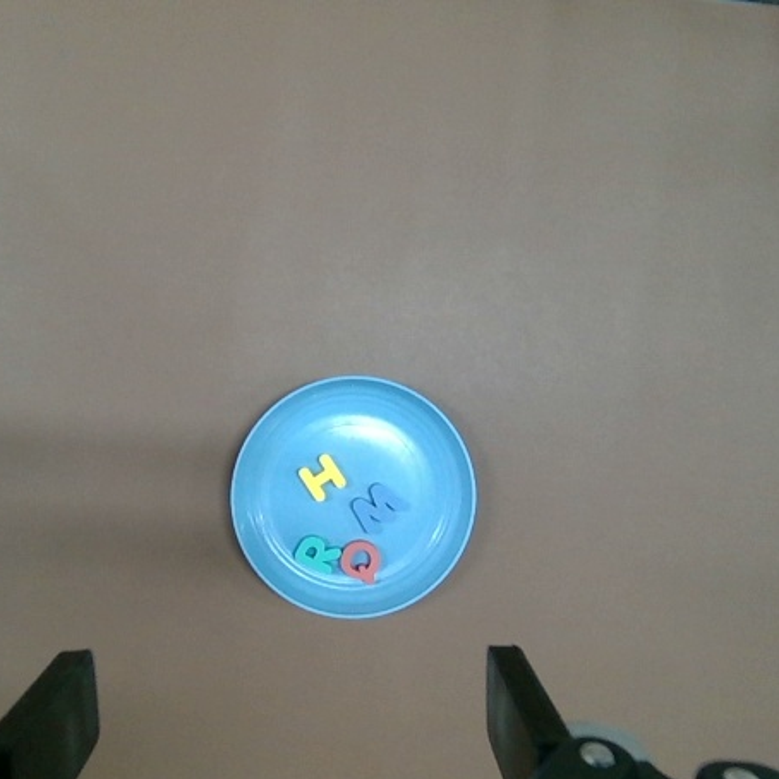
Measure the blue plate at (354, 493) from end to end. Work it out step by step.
Actual size ≈ 19.7 cm
Edge pixels: (232, 496), (476, 496)
Size in pixels = 476 − 232 = 244 px
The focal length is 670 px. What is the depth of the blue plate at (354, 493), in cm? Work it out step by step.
Distance from the camera = focal length × actual size ÷ size in pixels = 670 × 19.7 ÷ 244 = 54.1 cm
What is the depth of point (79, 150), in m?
0.542
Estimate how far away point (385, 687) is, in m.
0.566
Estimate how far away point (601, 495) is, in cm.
56.4
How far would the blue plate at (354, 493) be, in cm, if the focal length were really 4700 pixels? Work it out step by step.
Distance from the camera = focal length × actual size ÷ size in pixels = 4700 × 19.7 ÷ 244 = 379.5 cm
